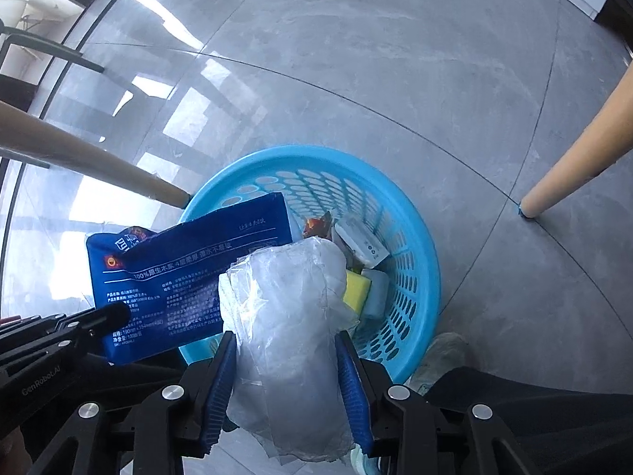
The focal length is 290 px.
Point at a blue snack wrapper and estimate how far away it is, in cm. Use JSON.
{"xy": [165, 275], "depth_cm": 18.3}
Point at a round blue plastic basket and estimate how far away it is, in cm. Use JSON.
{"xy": [317, 179], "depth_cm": 29.2}
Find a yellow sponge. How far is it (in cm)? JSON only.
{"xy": [357, 290], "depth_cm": 34.6}
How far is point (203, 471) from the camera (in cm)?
61.1
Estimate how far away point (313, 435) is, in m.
0.104
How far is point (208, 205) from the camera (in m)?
0.295
